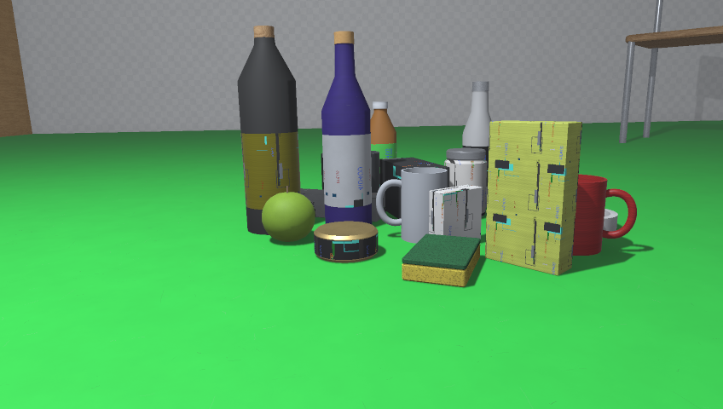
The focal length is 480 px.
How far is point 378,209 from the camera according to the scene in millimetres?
705

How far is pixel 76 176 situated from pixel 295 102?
3.293 feet

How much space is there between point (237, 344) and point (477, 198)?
0.39 metres

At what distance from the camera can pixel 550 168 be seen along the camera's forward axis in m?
0.54

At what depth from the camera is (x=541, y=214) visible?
1.814ft

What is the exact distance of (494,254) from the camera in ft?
1.99

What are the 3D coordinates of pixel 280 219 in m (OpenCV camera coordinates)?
(-0.112, 0.021, 0.671)

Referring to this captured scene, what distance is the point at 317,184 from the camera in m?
1.21

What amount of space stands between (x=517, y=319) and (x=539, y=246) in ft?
0.47

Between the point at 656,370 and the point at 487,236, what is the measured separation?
0.27m

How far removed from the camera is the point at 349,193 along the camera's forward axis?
740 mm

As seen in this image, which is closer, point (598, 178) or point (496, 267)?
point (496, 267)

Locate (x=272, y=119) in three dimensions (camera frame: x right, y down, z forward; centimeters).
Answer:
(-13.1, -12.5, 71.3)

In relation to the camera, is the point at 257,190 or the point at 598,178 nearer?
the point at 598,178

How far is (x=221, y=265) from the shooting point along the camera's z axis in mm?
610

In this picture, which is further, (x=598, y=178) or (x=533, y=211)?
(x=598, y=178)

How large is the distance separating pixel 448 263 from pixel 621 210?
1.659ft

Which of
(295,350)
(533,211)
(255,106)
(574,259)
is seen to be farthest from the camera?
(255,106)

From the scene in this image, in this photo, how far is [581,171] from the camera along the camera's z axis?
133.5 cm

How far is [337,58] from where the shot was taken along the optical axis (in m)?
0.72

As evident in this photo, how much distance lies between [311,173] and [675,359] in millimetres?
1118

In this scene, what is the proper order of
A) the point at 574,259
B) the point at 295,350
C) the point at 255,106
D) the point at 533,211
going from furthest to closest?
the point at 255,106 → the point at 574,259 → the point at 533,211 → the point at 295,350

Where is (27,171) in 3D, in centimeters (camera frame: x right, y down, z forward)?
(-107.4, -10.6, 155.8)
